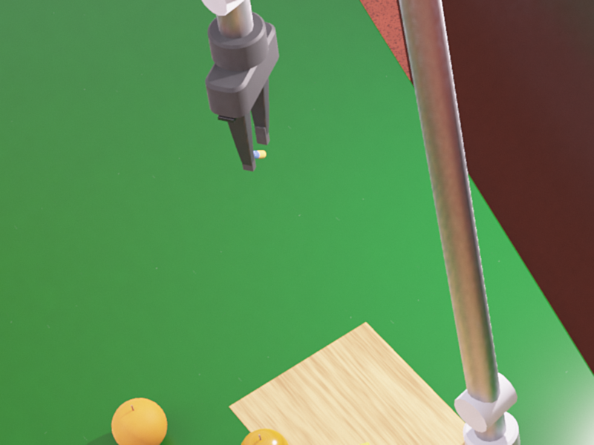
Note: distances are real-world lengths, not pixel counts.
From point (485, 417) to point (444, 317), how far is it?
0.294m

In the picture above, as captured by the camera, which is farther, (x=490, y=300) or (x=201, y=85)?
(x=201, y=85)

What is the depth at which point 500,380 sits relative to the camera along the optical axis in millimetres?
2307

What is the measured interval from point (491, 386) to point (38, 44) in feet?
4.036

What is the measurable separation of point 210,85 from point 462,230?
36.8cm

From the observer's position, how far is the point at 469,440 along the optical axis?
2.355 m

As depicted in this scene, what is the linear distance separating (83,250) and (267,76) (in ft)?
2.047

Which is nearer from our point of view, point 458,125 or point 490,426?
point 458,125

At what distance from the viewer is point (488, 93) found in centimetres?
331.4

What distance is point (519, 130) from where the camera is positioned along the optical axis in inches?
125.63

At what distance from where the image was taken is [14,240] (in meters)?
2.818

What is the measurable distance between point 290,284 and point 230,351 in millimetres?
145

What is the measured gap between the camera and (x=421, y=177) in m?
2.758

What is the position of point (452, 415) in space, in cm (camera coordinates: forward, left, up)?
(243.2, -20.8, -25.8)

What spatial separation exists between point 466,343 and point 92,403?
613 millimetres

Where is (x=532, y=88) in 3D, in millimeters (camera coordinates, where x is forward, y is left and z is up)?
(3010, -389, 222)

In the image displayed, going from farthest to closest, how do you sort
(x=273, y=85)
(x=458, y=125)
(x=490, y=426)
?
(x=273, y=85) > (x=490, y=426) > (x=458, y=125)

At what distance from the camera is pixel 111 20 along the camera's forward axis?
3.163 m

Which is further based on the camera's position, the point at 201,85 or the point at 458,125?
the point at 201,85

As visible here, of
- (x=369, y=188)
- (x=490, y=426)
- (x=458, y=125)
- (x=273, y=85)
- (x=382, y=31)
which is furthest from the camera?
(x=382, y=31)

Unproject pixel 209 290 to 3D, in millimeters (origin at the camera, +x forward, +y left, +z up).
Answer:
(2672, 128, -100)

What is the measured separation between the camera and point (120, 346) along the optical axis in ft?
8.611

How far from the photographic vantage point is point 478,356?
2226 mm
